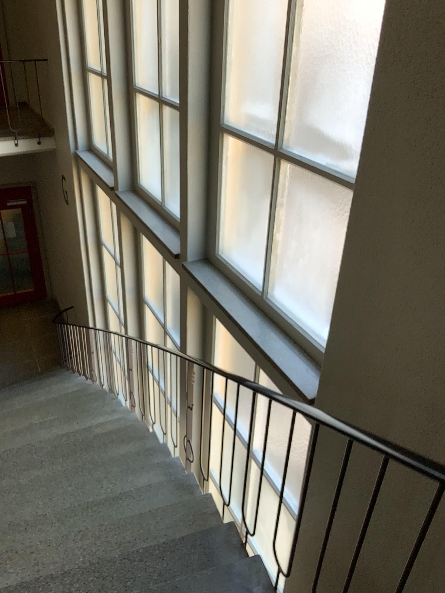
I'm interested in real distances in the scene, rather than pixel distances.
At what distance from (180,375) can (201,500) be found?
4.03 feet

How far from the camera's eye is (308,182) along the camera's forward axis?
7.66ft

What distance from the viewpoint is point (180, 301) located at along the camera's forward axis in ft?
12.9

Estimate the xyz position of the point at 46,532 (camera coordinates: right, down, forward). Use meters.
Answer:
(-0.93, 1.29, 2.64)

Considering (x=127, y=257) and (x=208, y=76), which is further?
(x=127, y=257)

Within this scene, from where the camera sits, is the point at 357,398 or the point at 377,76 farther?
the point at 357,398

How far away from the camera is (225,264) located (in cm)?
325

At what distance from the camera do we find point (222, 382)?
2.57 meters

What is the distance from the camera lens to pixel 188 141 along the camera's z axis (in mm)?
3064

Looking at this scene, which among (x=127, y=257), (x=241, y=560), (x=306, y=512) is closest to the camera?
(x=241, y=560)

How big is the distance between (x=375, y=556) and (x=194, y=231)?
6.98 ft

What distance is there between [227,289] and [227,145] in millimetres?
879

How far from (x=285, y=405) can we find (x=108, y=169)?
11.7 feet

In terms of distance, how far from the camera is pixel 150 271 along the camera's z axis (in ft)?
15.2

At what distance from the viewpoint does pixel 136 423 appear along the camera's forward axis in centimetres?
454

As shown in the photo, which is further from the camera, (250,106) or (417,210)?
(250,106)

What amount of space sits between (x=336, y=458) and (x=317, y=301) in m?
0.72

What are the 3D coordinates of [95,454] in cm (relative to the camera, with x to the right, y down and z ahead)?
(-97, 126, 381)

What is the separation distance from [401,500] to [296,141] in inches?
62.5

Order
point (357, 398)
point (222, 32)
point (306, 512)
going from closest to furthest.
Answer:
point (357, 398), point (306, 512), point (222, 32)

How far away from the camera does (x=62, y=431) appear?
4.55 metres

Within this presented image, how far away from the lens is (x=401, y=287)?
5.07 ft

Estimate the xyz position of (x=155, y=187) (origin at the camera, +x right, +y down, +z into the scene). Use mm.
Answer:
(-548, -847, 4102)
